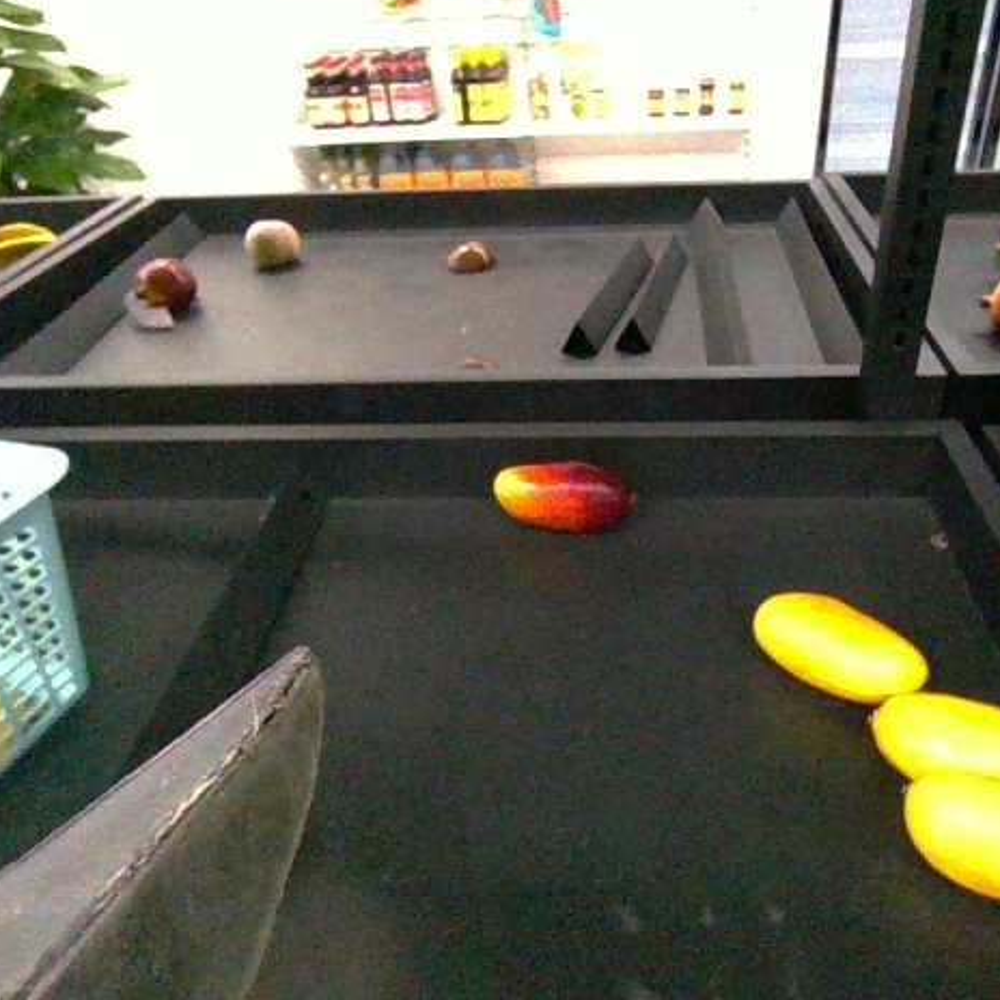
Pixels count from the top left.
Find the depth of the oblong yellow-orange fruit at (845, 654). (in cm) A rough figure will do. Say it as you would aloud.
=> sixty centimetres
In this image, is the oblong yellow-orange fruit at (845, 654) narrower than 5 centimetres? (yes/no)
=> no
I need the length of the oblong yellow-orange fruit at (845, 654). (in cm) A rough figure will do. Say it as you would aloud.
=> twelve centimetres
